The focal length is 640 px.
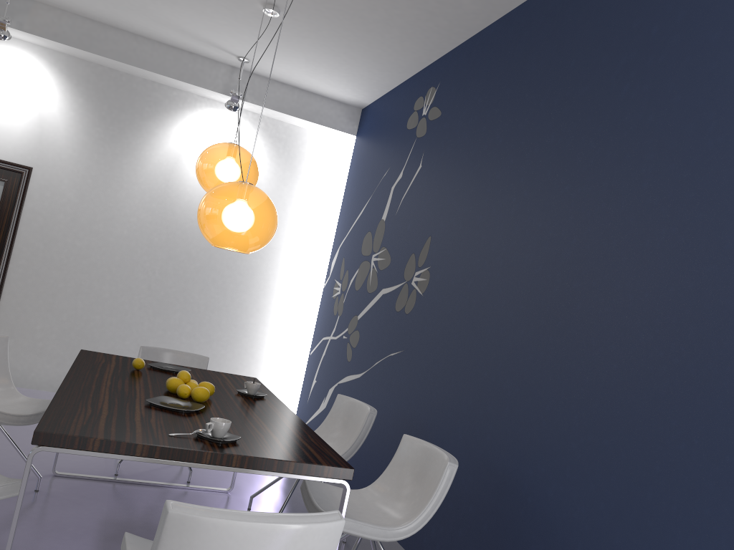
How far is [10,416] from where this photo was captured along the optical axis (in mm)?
3256

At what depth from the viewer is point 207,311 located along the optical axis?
21.7ft

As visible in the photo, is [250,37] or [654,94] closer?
[654,94]

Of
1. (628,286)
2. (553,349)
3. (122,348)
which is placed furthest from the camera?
(122,348)

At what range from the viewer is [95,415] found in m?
2.41

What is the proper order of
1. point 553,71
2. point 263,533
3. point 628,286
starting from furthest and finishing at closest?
point 553,71
point 628,286
point 263,533

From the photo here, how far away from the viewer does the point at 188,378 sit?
3.21 m

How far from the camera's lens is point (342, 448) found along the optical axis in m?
3.90

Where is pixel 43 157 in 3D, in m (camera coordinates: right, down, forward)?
(-3.08, -1.12, 6.05)

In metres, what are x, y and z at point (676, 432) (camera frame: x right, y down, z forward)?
(1.11, 0.56, 2.28)

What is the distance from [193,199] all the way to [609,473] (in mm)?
5107

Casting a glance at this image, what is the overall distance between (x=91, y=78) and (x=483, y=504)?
537 centimetres

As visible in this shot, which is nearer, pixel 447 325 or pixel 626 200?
pixel 626 200

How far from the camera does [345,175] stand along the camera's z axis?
7101 millimetres

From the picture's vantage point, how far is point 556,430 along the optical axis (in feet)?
9.40

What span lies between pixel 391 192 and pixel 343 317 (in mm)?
1270

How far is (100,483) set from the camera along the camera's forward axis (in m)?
3.95

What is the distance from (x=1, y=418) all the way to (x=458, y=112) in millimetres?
3414

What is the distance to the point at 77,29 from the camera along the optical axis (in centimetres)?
586

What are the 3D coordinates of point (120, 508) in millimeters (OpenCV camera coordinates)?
(-1404, 1327, 3614)

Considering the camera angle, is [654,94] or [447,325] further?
[447,325]

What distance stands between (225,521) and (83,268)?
5225 millimetres

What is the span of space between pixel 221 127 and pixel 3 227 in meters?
2.28
